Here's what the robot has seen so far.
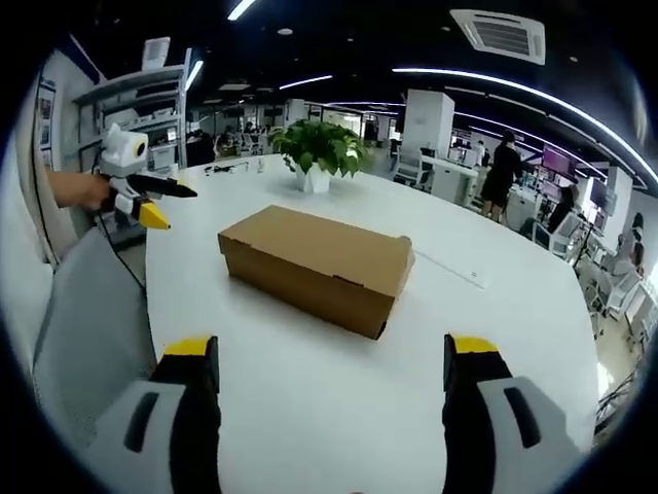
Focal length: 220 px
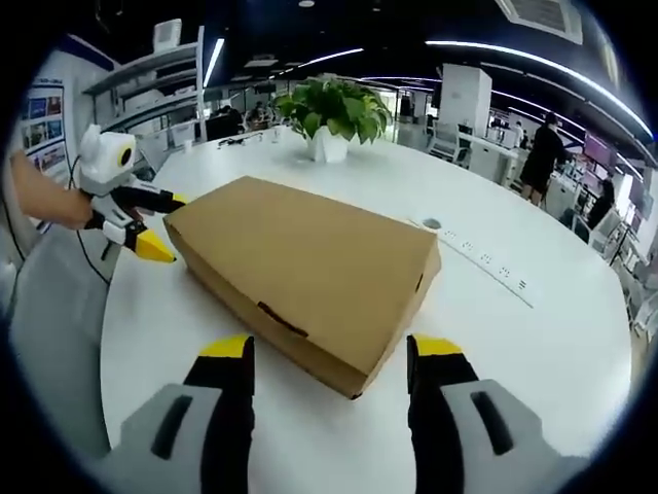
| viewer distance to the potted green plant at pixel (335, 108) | 21.3 inches |
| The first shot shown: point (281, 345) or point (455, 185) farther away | Point (455, 185) |
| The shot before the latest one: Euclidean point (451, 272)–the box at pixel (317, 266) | 13.4 inches |
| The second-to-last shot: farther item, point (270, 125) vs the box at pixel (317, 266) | Point (270, 125) |
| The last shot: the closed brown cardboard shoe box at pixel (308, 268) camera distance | 6.2 inches |
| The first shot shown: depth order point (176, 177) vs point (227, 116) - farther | Point (227, 116) |
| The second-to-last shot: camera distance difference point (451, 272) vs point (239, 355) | 7.8 inches |
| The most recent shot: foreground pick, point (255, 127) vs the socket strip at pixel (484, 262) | The socket strip at pixel (484, 262) |
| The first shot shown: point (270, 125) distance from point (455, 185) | 224.2 inches |
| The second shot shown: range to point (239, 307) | 6.6 inches |
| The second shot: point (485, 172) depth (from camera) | 87.7 inches |
